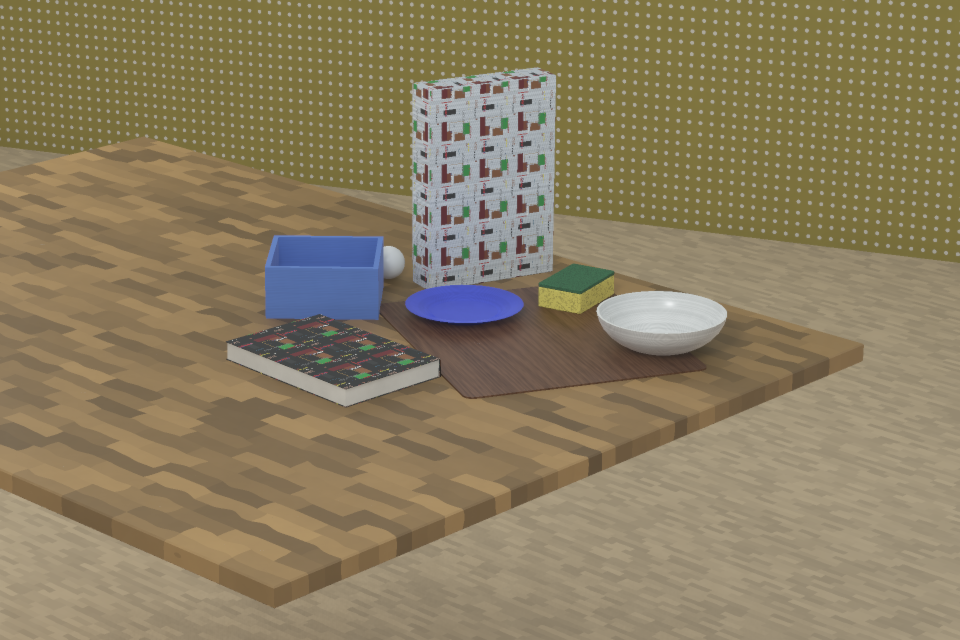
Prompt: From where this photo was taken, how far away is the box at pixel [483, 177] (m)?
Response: Maybe 4.01 metres.

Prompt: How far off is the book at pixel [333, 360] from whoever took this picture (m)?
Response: The book at pixel [333, 360] sits about 3.67 metres away.

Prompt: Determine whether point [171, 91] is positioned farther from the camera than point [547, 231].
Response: Yes

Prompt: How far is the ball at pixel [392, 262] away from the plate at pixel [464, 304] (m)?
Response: Around 0.16 metres, point to point.

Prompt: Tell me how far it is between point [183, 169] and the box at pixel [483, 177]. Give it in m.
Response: It comes to 0.80 metres.

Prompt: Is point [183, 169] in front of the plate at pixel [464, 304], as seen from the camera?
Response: No

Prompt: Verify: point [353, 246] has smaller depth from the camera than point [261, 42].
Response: Yes

